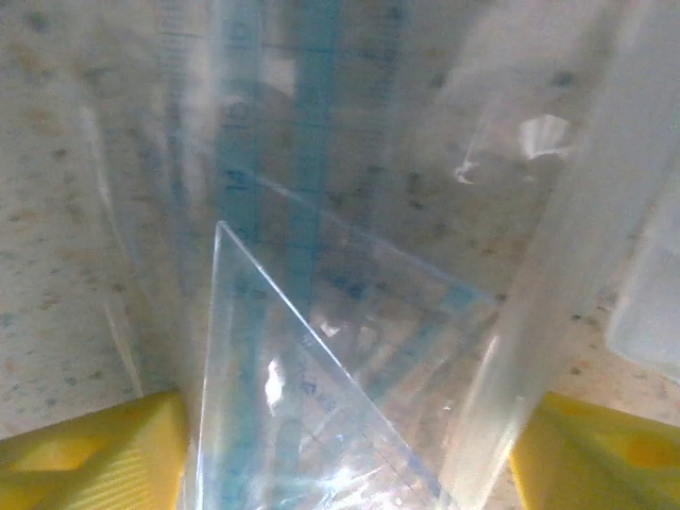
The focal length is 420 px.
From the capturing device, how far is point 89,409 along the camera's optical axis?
9.7 centimetres

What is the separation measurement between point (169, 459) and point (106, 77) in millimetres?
74

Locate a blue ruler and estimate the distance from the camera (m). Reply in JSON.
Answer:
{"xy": [308, 128], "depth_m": 0.064}

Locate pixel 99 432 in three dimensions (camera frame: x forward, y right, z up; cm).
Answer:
(7.2, -4.3, -3.1)

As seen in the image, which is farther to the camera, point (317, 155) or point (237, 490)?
point (237, 490)

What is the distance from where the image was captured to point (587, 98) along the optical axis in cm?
6.1

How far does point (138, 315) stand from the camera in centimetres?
8.3

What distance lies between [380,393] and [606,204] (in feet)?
0.184

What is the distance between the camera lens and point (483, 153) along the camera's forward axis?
0.065 meters

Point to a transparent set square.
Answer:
[319,404]

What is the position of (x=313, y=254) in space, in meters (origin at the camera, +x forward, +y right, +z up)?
(0.075, -0.005, 0.001)

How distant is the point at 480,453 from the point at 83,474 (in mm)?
81

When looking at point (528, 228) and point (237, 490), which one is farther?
point (237, 490)

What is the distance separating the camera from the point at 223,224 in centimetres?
7.3

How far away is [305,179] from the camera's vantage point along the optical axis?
68 mm

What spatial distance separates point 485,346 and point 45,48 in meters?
0.090

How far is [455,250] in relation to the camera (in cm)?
7.3

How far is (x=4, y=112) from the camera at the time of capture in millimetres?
65

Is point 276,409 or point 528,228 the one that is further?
point 276,409
